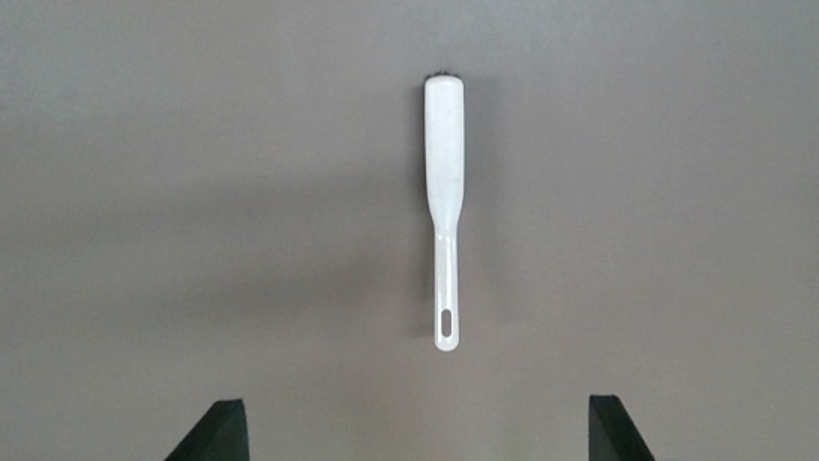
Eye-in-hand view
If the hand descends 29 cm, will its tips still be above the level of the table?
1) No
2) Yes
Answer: 2)
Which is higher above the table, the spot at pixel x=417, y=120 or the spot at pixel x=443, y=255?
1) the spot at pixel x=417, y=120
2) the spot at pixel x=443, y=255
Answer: 2)
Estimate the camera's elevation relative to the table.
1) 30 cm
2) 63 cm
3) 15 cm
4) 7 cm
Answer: 2)
